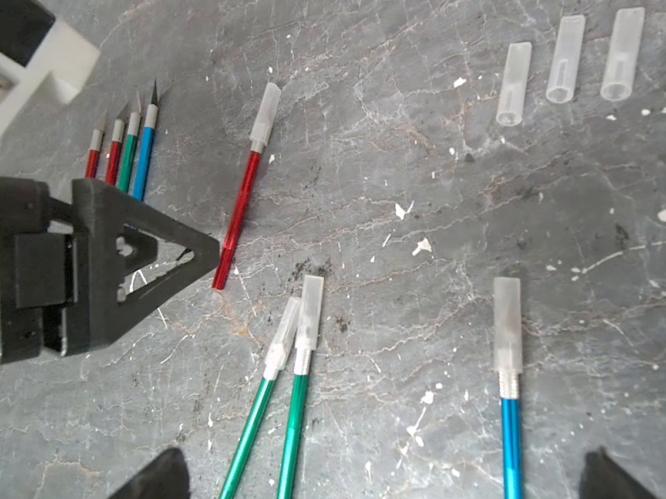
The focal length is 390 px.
Query: If the gripper pushed the translucent cap at 510,107 sideways away from itself, which way would the translucent cap at 510,107 slide, right or left, from the camera's view?
Result: right
Query: If objects were handed over in order from the top of the image to the bottom, which of the protective cap at 278,352 or the translucent cap at 510,107 would be handed over last?
Result: the protective cap
Query: Which is horizontally closer to the image's left edge, the translucent cap at 510,107 or the protective cap at 278,352?
Result: the protective cap
Query: Sweeping a ruler's edge top-to-bottom across the picture, which object does it meet first, the translucent cap at 510,107 or the protective cap at 278,352?
Result: the translucent cap
Query: If this photo were mirrored horizontally, on which side of the protective cap at 278,352 would the gripper appear, left or right?
Result: left
